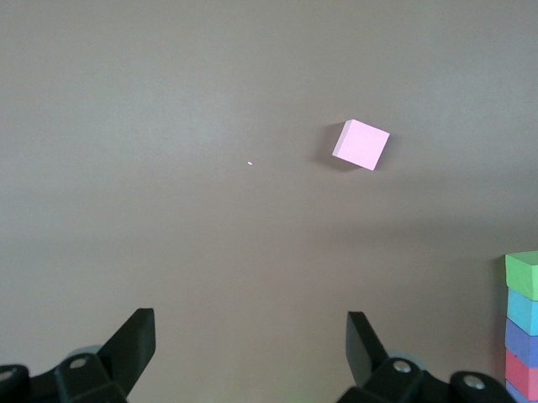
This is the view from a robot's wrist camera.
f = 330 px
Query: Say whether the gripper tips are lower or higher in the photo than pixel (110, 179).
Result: lower
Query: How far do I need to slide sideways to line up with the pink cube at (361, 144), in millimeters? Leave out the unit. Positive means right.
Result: +143
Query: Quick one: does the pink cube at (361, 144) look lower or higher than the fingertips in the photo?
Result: higher
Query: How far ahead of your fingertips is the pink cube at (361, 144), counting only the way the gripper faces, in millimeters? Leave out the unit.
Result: 333
